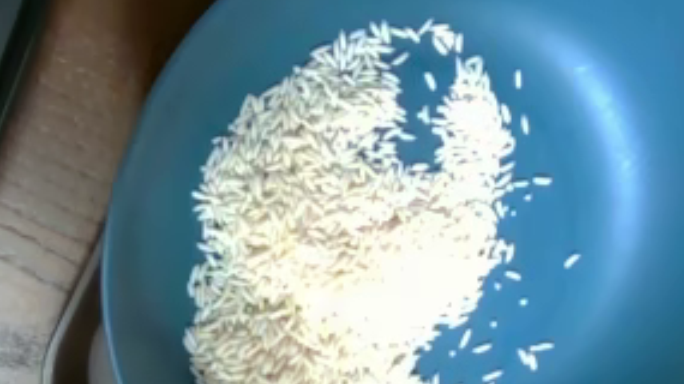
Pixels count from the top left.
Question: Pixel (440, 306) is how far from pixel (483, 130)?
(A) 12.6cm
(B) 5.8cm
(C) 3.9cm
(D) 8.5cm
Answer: B

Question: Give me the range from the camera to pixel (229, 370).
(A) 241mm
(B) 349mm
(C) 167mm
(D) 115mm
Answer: A

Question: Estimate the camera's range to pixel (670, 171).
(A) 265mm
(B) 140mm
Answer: A

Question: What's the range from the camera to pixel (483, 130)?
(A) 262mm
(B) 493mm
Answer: A

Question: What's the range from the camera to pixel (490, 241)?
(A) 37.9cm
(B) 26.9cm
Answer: B

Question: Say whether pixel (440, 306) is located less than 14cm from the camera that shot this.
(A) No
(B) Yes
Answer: A

